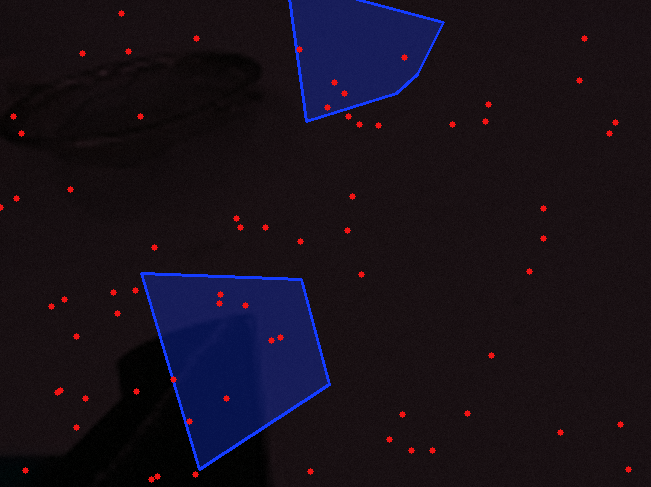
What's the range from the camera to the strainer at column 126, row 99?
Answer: Roughly 32.1 cm.
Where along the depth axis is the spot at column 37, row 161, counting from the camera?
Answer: 30.5 cm from the camera.
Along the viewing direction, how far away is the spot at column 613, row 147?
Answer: Close to 23.2 cm.
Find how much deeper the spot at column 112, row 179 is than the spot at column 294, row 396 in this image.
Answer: Approximately 9.1 cm.
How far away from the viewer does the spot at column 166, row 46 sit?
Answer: Depth: 34.9 cm.
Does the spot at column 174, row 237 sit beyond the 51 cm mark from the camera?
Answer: No
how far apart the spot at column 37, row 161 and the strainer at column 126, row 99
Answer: Estimated: 3.4 cm.
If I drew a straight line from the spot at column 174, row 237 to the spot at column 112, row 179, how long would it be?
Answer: Estimated: 4.2 cm.
